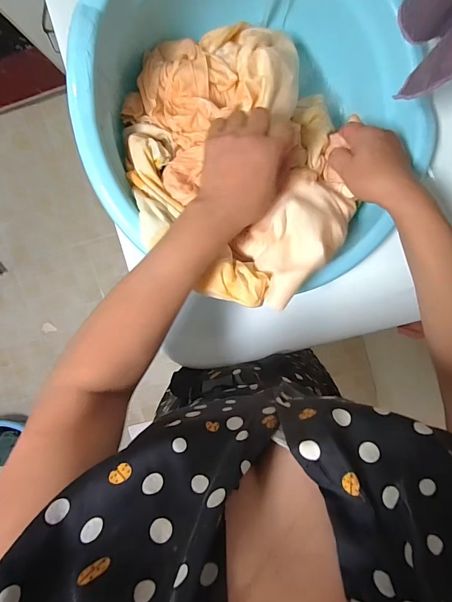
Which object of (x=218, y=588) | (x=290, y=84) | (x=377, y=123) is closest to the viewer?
(x=218, y=588)

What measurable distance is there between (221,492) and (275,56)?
1.367 feet

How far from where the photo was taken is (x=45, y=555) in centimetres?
18.2

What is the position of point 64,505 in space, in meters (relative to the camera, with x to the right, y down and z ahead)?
(-0.089, 0.113, 0.195)

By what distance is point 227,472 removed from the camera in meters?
0.21

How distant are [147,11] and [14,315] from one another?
1.25m

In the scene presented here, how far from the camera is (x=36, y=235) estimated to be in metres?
1.30

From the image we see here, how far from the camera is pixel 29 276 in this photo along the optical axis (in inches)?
52.01

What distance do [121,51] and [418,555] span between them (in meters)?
0.49

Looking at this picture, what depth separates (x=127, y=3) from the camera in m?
0.35

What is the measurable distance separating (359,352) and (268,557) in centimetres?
114.0

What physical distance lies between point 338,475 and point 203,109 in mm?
370

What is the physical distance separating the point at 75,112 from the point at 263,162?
0.18 metres

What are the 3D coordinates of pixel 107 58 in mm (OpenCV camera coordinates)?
(-120, -246, 358)

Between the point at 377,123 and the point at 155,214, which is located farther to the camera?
the point at 377,123

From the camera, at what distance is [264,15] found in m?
0.45

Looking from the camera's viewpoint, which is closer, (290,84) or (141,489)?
(141,489)

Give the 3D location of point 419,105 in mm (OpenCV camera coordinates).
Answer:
(221, -224, 403)

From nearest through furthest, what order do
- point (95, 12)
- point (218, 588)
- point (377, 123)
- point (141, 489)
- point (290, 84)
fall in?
point (218, 588) < point (141, 489) < point (95, 12) < point (290, 84) < point (377, 123)

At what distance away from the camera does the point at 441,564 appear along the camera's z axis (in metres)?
0.17

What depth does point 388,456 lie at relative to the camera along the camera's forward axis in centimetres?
21.4

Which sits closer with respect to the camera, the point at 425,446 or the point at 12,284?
the point at 425,446

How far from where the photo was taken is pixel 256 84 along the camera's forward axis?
38.1 cm
